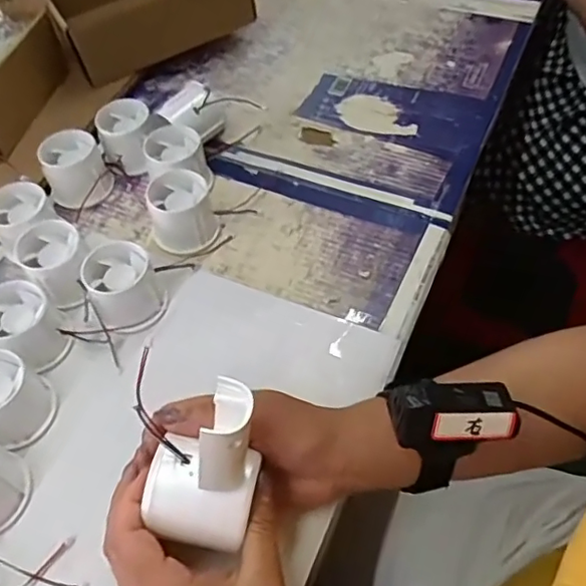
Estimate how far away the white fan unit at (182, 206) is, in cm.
50.2
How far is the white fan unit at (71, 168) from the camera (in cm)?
54.4
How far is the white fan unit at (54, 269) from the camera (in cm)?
47.8
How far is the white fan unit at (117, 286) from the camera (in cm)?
46.0
